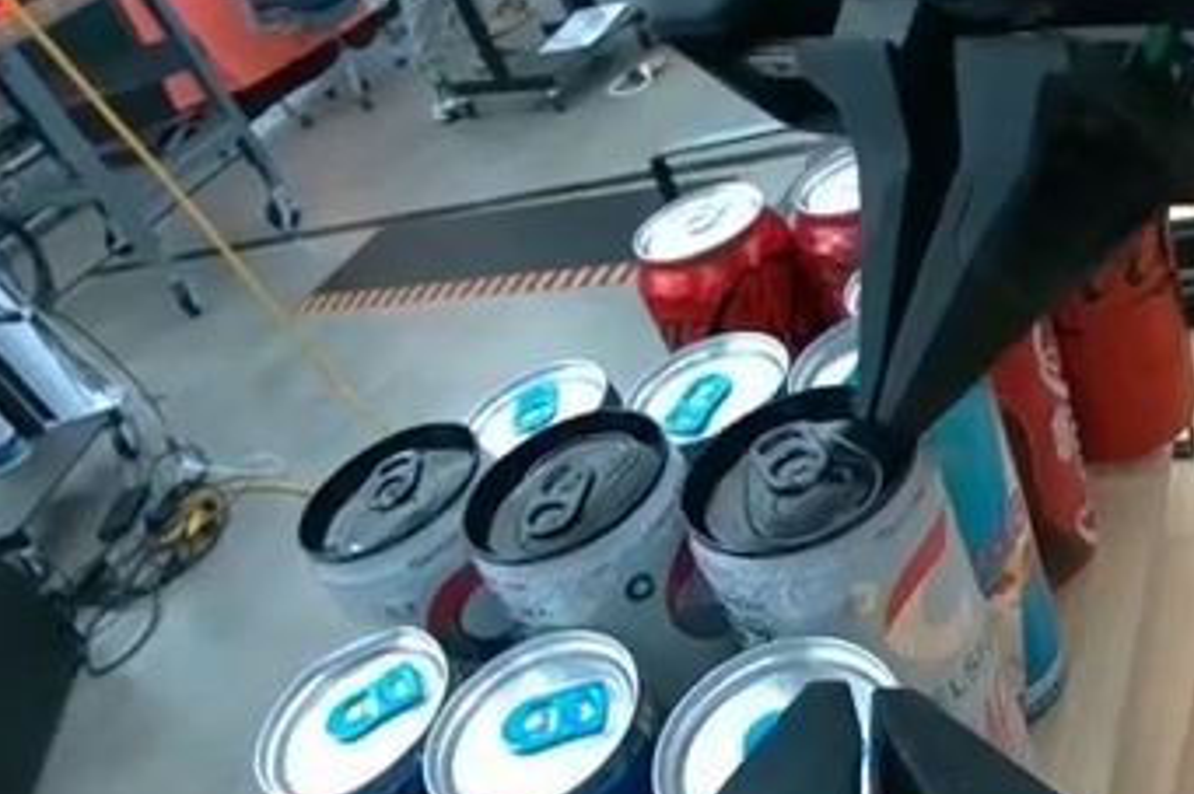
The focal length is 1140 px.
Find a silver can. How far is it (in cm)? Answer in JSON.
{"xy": [526, 400], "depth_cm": 35.7}
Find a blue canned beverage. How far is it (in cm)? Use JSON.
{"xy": [355, 711], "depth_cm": 27.0}
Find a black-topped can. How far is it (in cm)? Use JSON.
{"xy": [575, 526], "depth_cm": 26.1}
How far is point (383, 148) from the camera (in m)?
4.435
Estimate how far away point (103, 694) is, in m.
2.300
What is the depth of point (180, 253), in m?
4.307
